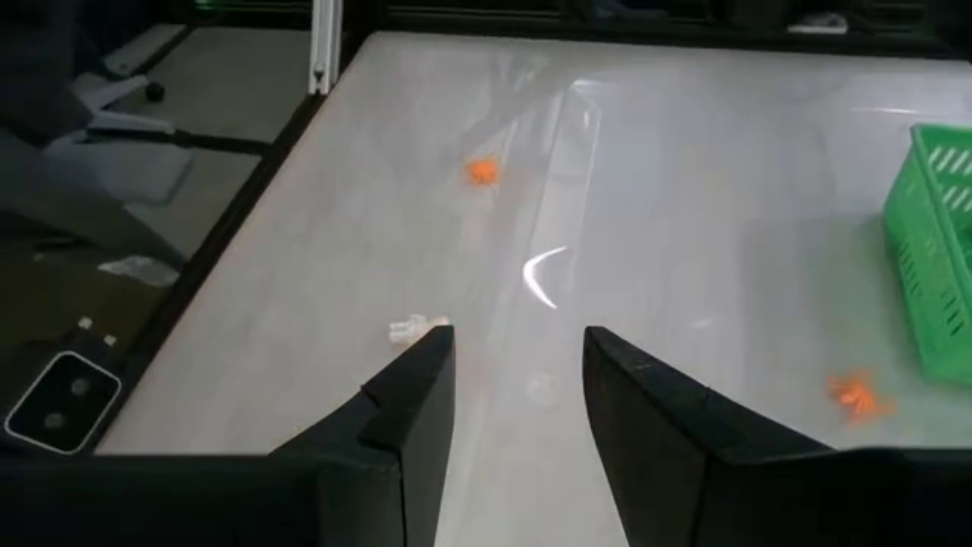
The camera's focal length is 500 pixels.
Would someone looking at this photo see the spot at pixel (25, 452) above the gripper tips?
no

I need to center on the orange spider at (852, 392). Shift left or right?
right

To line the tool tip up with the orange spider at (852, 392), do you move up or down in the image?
down

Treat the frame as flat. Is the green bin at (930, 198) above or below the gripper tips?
above

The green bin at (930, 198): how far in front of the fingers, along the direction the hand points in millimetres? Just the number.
164

